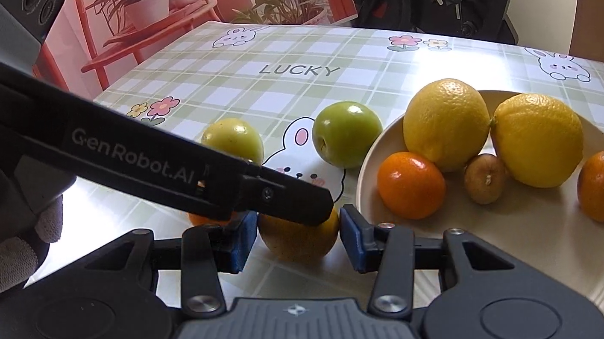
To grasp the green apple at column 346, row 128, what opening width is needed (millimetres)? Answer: 39 millimetres or so.
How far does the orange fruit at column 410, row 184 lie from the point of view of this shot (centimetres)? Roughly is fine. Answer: Depth: 15 centimetres.
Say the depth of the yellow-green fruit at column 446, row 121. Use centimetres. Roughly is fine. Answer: I'd say 16 centimetres.
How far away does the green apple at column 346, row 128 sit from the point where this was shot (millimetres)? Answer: I'd estimate 192 millimetres.
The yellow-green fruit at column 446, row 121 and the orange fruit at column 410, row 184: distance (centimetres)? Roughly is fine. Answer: About 4 centimetres, straight-line.
